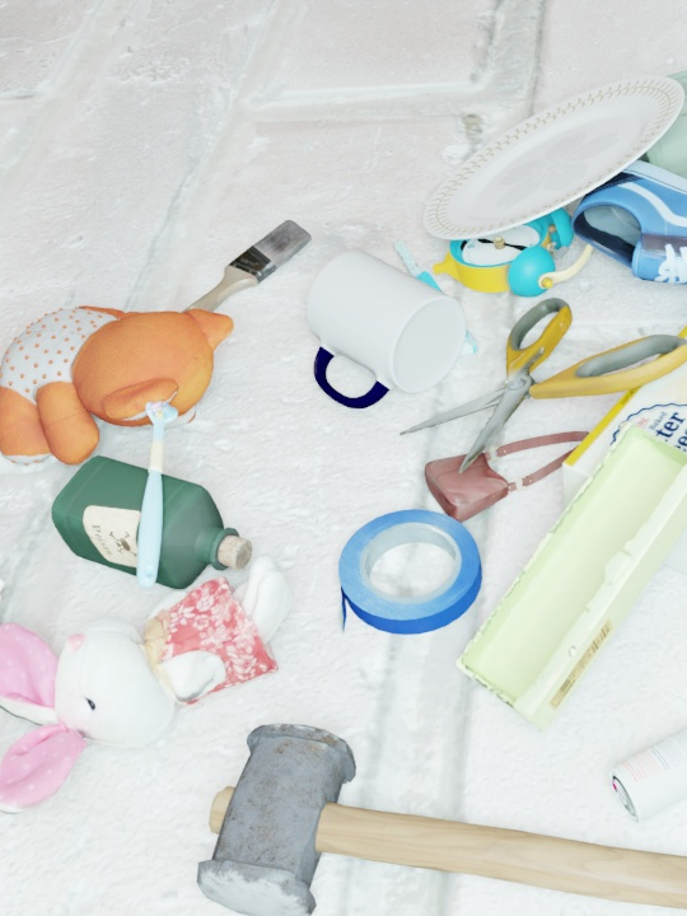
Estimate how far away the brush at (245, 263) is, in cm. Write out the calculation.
Edge pixels: (190, 310), (302, 226)
Real size across the line of sight: about 12.0 cm
Apparent size = sqrt((302 - 190)^2 + (310 - 226)^2) = 140 px
Focal length: about 1170 px
Distance from the camera = focal length * real size / apparent size = 1170 * 12.0 / 140 = 100.3 cm
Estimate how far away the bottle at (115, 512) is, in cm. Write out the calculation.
Edge pixels: (58, 493), (250, 559)
Real size across the line of sight: about 13.5 cm
Apparent size = sqrt((250 - 58)^2 + (559 - 493)^2) = 203 px
Distance from the camera = focal length * real size / apparent size = 1170 * 13.5 / 203 = 77.8 cm
